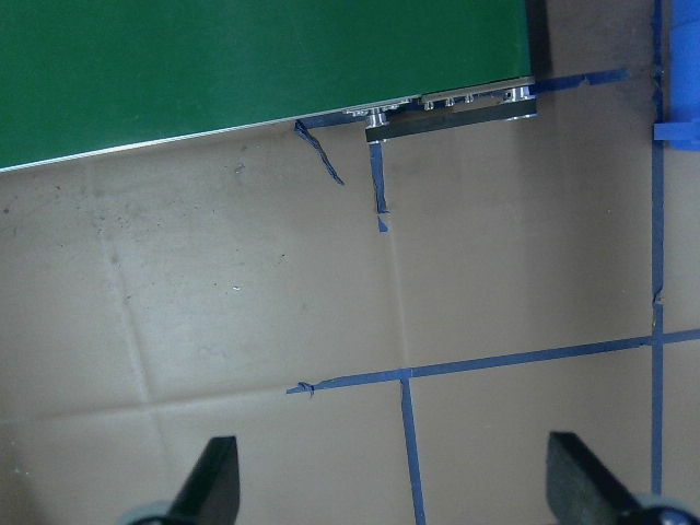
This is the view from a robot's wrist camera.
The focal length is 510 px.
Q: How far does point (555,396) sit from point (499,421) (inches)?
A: 2 inches.
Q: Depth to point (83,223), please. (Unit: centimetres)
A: 45 centimetres.
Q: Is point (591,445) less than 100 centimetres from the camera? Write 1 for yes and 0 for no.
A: 1
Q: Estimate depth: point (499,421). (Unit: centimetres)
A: 50 centimetres.
